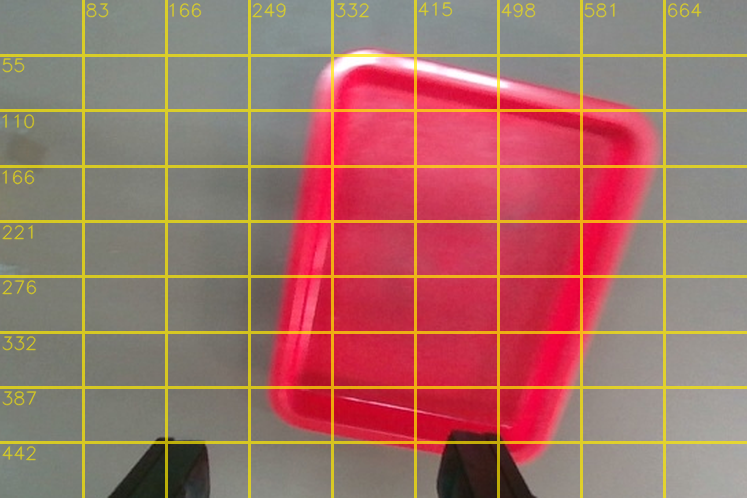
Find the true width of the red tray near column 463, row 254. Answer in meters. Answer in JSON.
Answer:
{"answer_m": 0.27}
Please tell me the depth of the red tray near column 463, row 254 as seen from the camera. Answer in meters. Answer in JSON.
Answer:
{"answer_m": 0.47}
